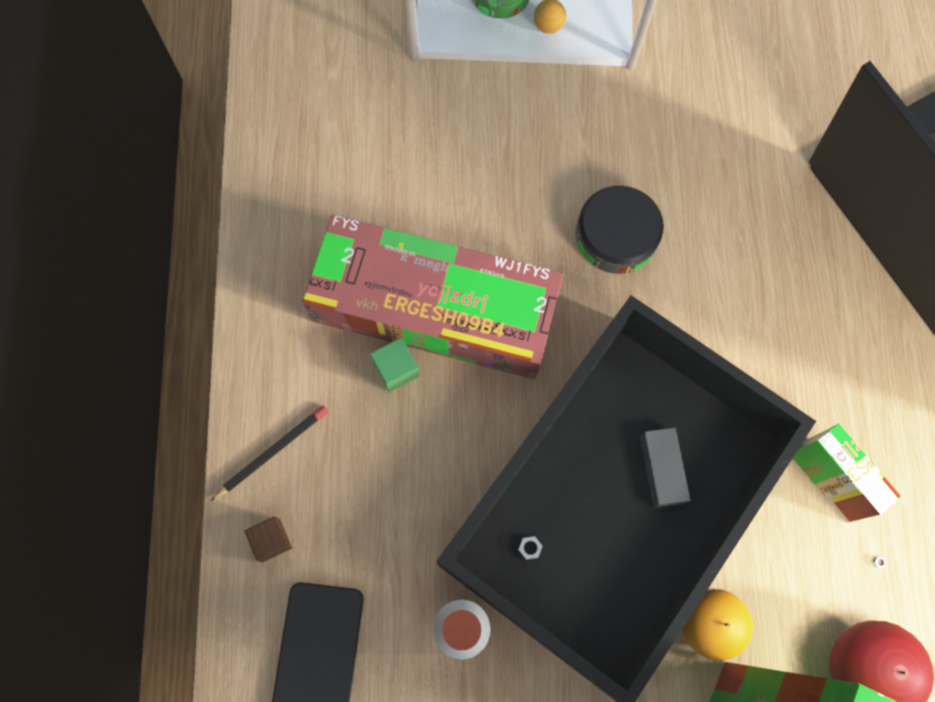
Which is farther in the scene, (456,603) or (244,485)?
(244,485)

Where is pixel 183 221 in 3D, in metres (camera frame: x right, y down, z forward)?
(-0.505, -0.230, 1.663)

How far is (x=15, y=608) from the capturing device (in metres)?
1.04

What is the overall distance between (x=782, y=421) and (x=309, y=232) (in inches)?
19.65

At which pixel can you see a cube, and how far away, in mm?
(395, 365), 888 mm

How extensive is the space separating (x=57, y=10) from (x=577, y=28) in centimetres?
66.7

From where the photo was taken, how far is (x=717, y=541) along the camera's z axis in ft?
2.74

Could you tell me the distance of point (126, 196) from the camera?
142.6 centimetres

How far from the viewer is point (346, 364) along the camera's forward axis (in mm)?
923

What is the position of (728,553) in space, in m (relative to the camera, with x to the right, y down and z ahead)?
(0.224, 0.174, 0.803)

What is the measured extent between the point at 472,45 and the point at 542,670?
2.110ft

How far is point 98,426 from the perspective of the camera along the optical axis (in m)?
1.30

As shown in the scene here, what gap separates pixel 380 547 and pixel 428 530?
0.156ft

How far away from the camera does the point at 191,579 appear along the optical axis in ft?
4.90

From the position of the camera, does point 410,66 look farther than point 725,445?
Yes

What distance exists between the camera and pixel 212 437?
0.90 m

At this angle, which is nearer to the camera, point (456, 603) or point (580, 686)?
point (456, 603)

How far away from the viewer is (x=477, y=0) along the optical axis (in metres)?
1.00

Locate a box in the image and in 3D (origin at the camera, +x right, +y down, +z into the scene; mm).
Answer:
(433,296), at (-32, -51, 880)
